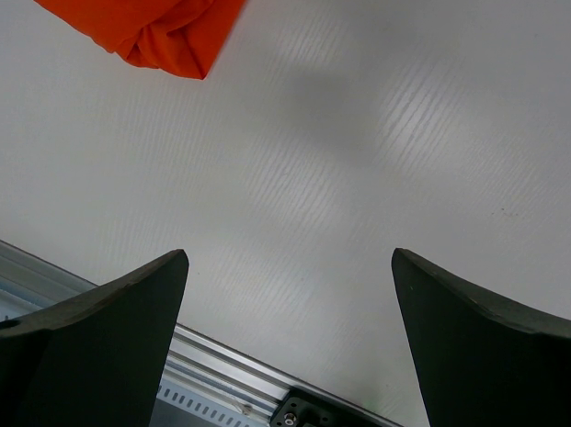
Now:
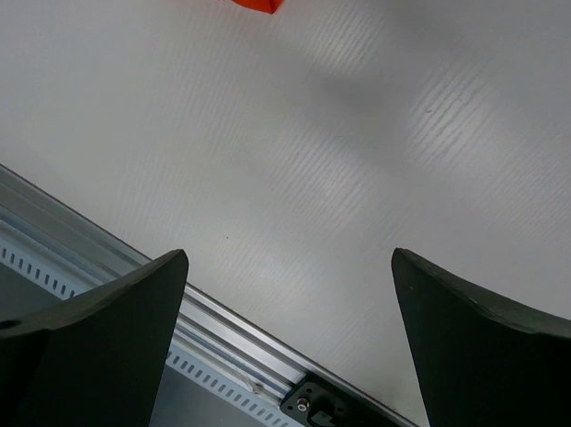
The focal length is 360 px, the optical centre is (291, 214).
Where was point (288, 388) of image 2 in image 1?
[275, 406]
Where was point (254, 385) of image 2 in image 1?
[243, 406]
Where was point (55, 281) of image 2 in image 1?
hidden
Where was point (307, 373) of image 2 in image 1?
[290, 388]
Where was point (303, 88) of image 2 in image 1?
[248, 136]
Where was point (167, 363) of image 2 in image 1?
[160, 395]
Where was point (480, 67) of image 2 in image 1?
[394, 105]
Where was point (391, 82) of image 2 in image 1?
[322, 124]
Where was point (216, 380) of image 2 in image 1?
[207, 407]
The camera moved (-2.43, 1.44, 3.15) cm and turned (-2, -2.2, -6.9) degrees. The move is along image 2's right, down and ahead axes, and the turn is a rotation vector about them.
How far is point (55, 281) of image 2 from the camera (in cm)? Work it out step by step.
Match in image 1: hidden, so can't triangulate
Depth ≈ 40.5 cm
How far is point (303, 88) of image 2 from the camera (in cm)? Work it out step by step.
Match in image 1: (248, 136)
Lens distortion: small
Without the rotation = (248, 136) rotated by (2, 2.2, 6.9) degrees = (272, 119)
Parallax in x = 272 − 303 = -31 px
Pixels from centre = 272 − 291 = -19 px
Depth = (focal length × move right − pixels from centre × move ahead) ÷ parallax = (360 × (-2.43) − (-19) × 3.15) ÷ (-31) = (-874.8 − (-59.85)) ÷ (-31) = -814.95 ÷ (-31) = 26.3 cm
